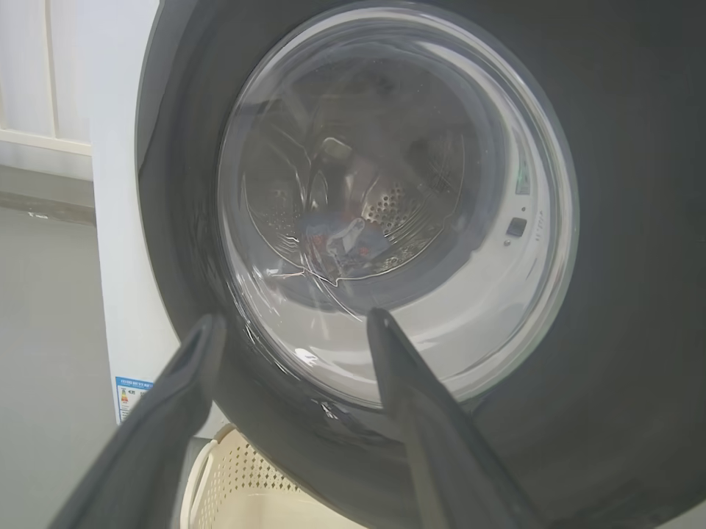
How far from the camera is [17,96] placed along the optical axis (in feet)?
2.814

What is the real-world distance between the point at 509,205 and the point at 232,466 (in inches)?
19.96

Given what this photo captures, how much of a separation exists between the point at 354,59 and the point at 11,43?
108.5 centimetres

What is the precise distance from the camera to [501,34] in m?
0.324

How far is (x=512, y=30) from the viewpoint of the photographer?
0.319 meters

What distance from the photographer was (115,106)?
32.9 centimetres

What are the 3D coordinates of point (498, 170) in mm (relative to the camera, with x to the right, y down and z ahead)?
(166, -108, 429)

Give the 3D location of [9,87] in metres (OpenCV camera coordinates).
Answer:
(-0.967, -0.506, 0.842)

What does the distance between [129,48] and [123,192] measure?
151mm

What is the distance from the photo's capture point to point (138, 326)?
45.0cm

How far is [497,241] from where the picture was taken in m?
0.468

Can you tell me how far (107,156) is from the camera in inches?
13.83

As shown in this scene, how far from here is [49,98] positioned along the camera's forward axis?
87.2 centimetres

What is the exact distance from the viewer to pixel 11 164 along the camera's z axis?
999 millimetres

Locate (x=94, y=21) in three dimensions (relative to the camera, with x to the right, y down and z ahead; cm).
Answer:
(-24.3, -23.2, 29.3)
